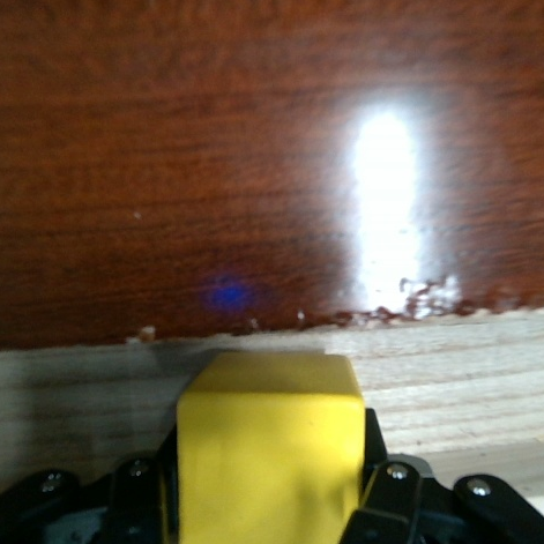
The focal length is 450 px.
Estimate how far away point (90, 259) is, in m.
0.089
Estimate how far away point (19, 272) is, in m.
0.088
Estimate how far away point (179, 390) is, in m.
0.177
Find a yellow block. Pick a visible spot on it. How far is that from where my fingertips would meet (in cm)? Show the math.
Where the fingertips would meet: at (283, 432), depth ≈ 16.4 cm
Yellow block: at (269, 423), depth ≈ 12.0 cm
Ahead = object depth − fingertip depth = 12.0 − 16.4 = -4.4 cm
Right of the fingertips ≈ -0.1 cm
Down from the fingertips ≈ -1.8 cm
Total distance = √(ahead² + right² + down²) = √((-4.4)² + (-0.1)² + (-1.8)²) = 4.8 cm
